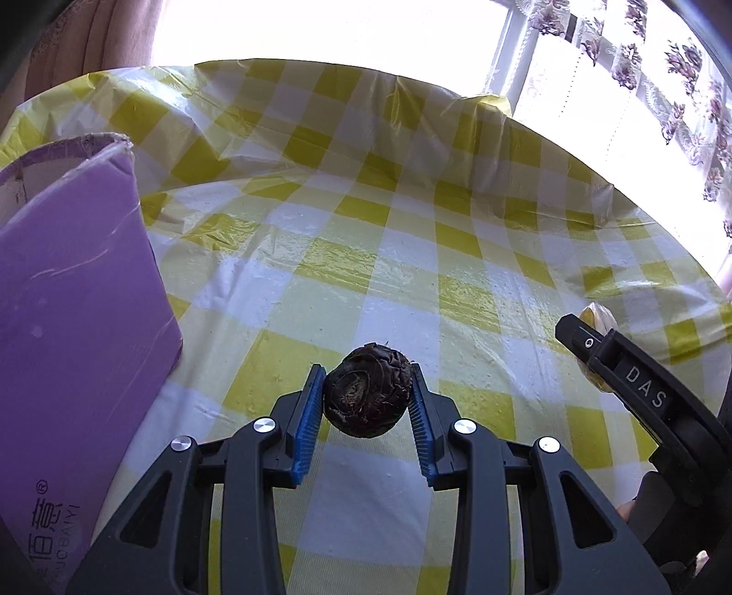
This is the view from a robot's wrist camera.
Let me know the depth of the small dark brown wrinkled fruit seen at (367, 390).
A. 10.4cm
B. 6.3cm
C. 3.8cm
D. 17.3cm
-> A. 10.4cm
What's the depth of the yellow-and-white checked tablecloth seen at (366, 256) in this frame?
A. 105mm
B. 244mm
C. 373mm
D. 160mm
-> B. 244mm
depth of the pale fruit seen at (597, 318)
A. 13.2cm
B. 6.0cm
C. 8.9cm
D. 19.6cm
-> A. 13.2cm
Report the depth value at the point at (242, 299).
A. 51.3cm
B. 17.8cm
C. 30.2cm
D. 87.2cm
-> B. 17.8cm
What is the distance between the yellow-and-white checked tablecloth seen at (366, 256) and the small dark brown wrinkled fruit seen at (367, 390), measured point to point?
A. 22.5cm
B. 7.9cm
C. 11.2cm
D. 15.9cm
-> D. 15.9cm
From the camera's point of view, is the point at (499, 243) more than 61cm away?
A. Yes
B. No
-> B. No
